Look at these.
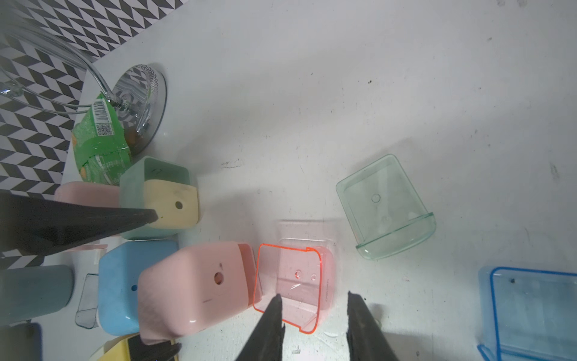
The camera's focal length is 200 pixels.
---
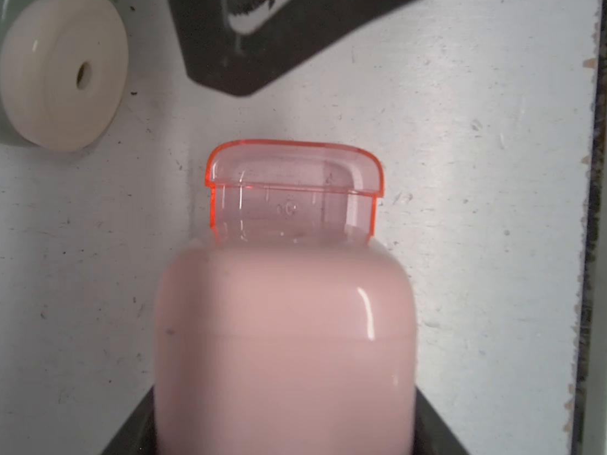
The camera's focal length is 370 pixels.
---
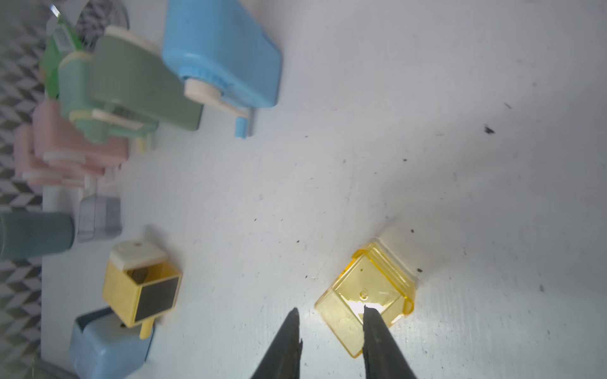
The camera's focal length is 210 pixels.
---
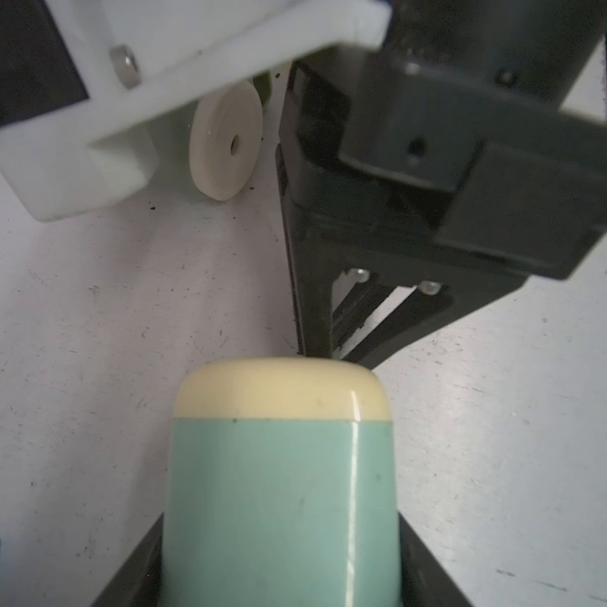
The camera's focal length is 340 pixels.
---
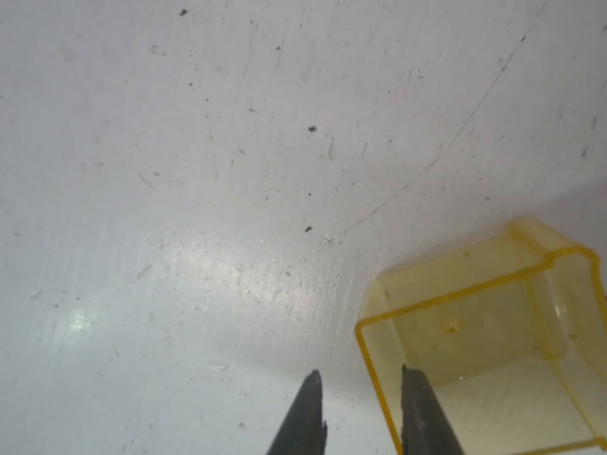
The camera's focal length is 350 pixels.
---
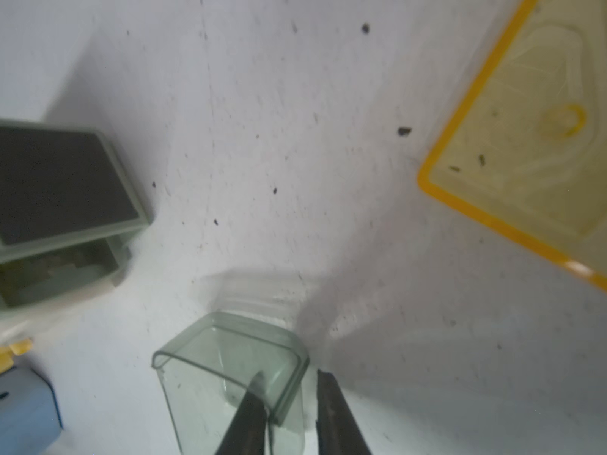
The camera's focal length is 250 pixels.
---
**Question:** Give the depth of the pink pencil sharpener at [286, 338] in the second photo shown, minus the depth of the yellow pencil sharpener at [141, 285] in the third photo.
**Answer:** -0.147 metres

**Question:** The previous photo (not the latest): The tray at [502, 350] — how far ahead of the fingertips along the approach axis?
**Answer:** 0.016 metres

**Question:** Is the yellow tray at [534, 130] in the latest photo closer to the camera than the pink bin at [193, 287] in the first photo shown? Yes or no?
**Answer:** yes

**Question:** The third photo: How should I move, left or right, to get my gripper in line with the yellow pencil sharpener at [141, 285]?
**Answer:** left

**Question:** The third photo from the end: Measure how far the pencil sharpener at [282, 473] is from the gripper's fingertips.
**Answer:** 0.034 metres

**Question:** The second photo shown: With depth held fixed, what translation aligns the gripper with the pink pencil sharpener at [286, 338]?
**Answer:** 0.004 metres to the right, 0.032 metres up

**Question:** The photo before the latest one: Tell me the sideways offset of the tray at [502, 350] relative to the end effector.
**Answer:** 0.050 metres to the right

